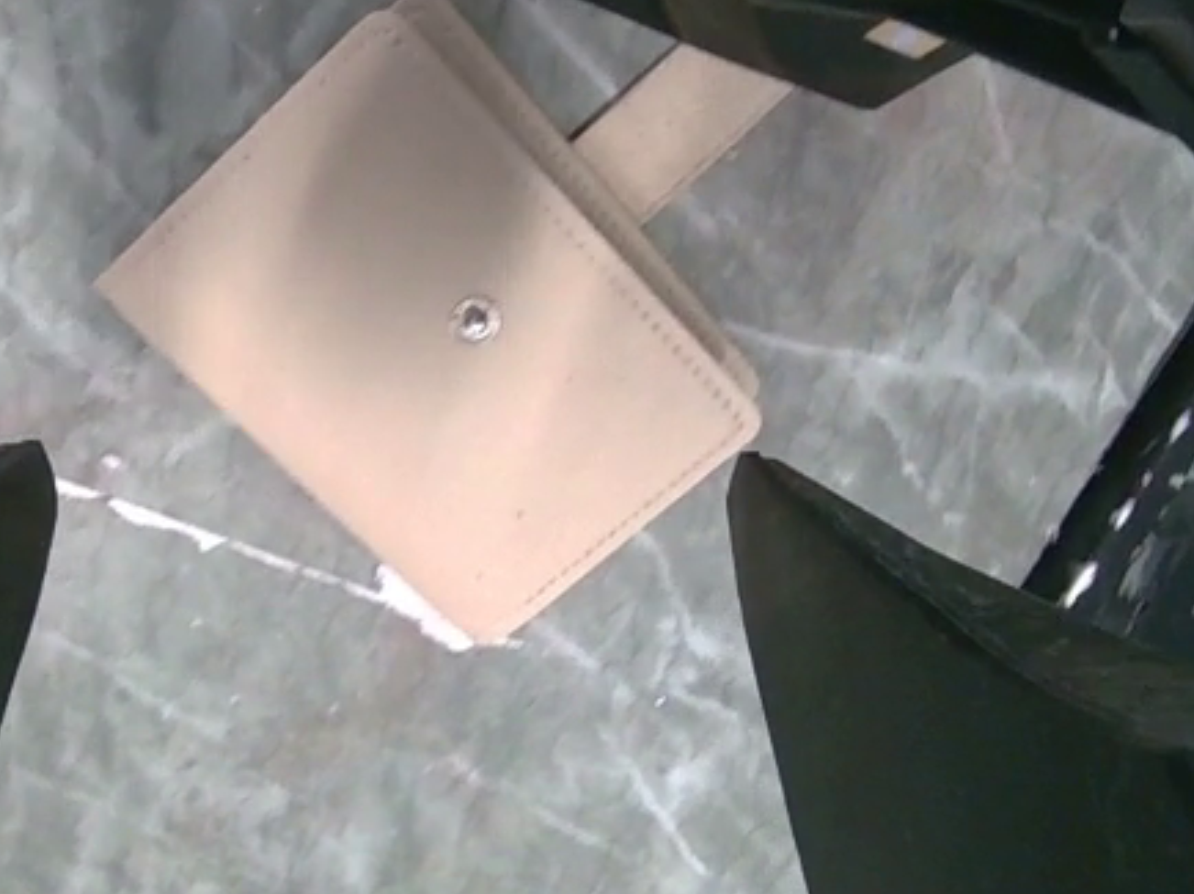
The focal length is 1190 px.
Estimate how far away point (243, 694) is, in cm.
25.2
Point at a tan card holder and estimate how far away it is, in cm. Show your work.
Location: (403, 287)
Opposite edges: (269, 110), (664, 504)
Apparent size = √((664 - 269)² + (504 - 110)²) = 558 px
Actual size ≈ 10.3 cm
Distance = focal length · actual size / apparent size = 1190 · 10.3 / 558 = 22.0 cm
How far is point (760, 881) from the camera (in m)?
0.281
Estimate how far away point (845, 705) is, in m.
0.106
